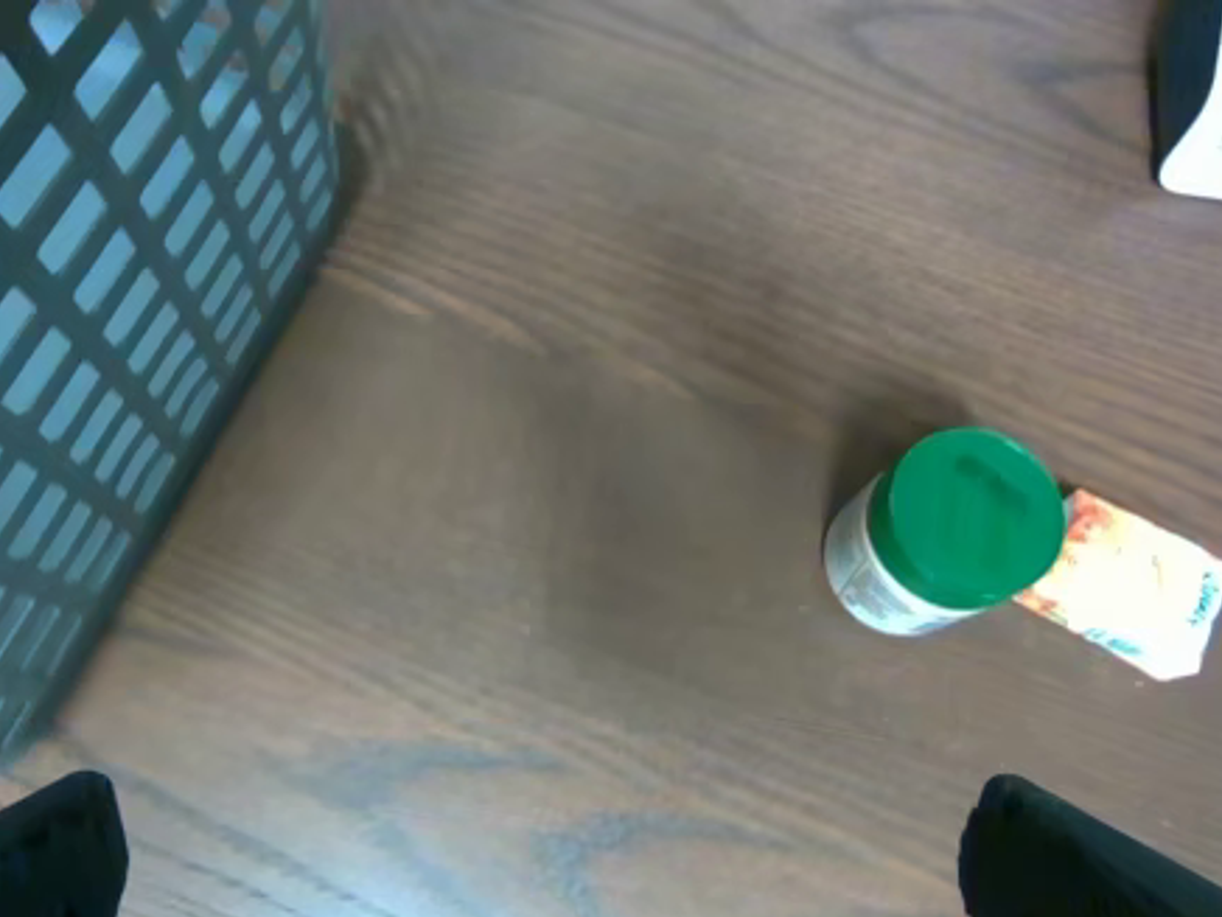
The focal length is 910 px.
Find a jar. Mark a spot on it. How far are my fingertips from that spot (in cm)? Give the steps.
Where the fingertips would meet: pixel (528, 828), depth ≈ 9.5 cm
Jar: pixel (943, 542), depth ≈ 33.0 cm
Forward = object depth - fingertip depth = 33.0 - 9.5 = 23.5 cm
Right of the fingertips ≈ 14.9 cm
Down from the fingertips ≈ -2.0 cm
Straight-line distance = √(forward² + right² + down²) = √(23.5² + 14.9² + (-2.0)²) = 27.9 cm
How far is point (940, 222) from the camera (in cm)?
46.7
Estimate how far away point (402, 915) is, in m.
0.368
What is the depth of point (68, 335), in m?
0.264
